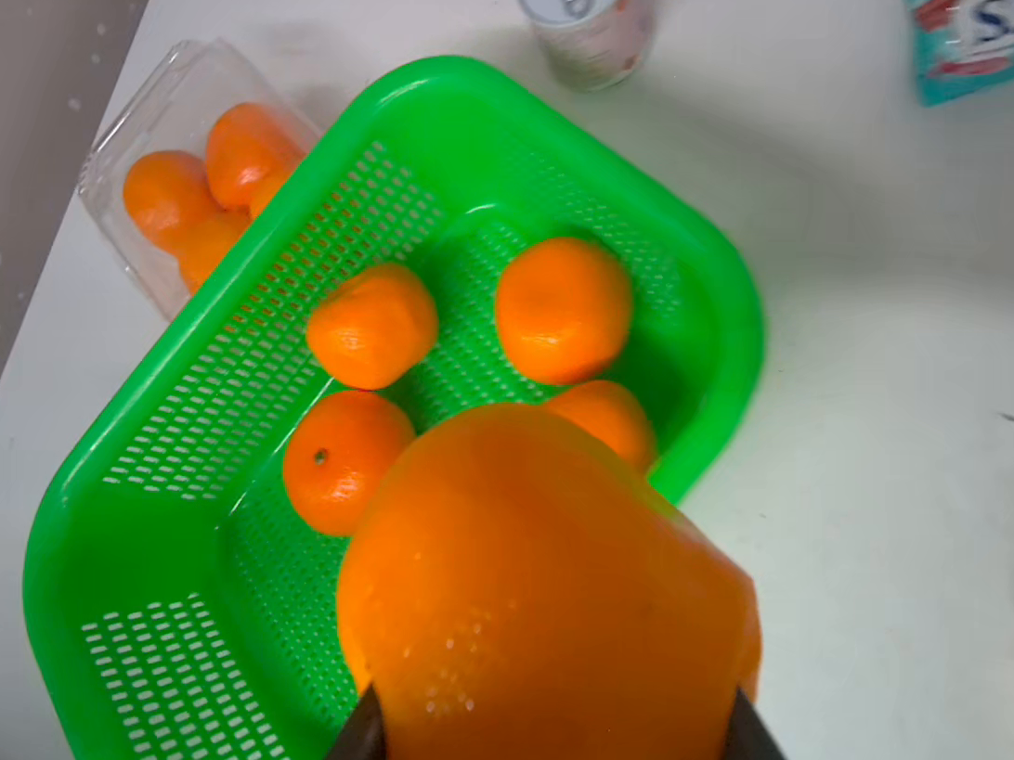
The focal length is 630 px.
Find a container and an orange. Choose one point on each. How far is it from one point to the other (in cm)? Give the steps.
Container: at (201, 77), depth ≈ 45.2 cm
Orange: at (549, 625), depth ≈ 7.6 cm
Gap across the image ≈ 33.2 cm
Depth gap = 45.2 - 7.6 = 37.6 cm
Total distance = sqrt(gap across the image^2 + depth gap^2) = sqrt(33.2^2 + 37.6^2) = 50.2 cm
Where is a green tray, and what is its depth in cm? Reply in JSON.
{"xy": [177, 568], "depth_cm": 39.7}
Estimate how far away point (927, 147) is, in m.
0.343
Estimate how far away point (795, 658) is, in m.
0.303
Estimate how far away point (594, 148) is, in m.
0.295
